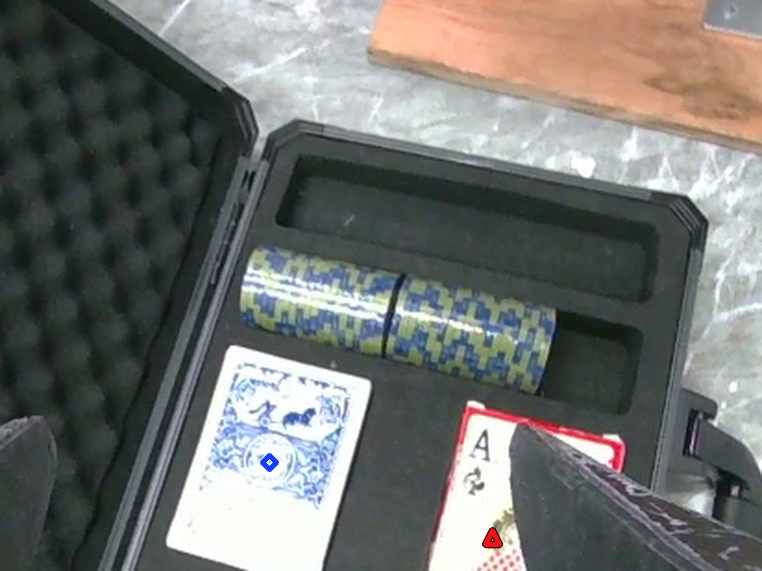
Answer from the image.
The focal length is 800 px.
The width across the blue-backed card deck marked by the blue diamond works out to 66 millimeters.
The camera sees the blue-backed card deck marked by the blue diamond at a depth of 339 millimeters.
